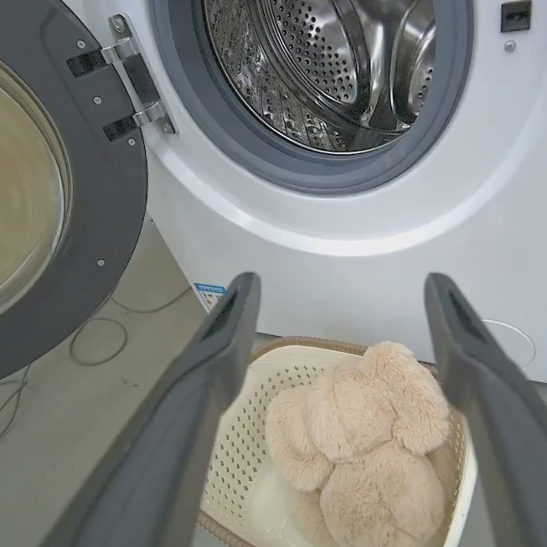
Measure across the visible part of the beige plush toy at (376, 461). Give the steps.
Actual size ≈ 17.9 cm
Endpoints: (296, 489), (446, 438)
Size in pixels = √((446 - 296)² + (489 - 438)²) = 158 px
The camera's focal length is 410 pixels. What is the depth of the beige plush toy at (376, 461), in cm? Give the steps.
Depth = focal length × actual size / size in pixels = 410 × 17.9 / 158 = 46.4 cm
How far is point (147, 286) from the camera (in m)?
1.017
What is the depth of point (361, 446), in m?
0.438
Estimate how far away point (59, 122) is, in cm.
42.7
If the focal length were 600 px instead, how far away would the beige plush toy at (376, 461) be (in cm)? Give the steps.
Depth = focal length × actual size / size in pixels = 600 × 17.9 / 158 = 68.0 cm
